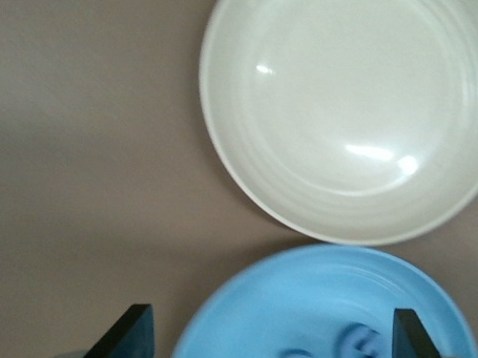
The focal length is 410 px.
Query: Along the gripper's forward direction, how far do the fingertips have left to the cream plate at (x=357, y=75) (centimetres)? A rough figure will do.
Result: 11cm
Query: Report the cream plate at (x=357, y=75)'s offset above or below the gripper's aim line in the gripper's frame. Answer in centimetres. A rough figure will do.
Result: 12cm up
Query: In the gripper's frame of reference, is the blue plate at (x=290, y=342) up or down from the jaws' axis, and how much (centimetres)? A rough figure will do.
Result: 5cm down
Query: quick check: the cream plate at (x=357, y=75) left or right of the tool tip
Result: Right
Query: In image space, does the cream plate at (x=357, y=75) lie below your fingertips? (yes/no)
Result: No
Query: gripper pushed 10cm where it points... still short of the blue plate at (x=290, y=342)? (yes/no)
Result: No
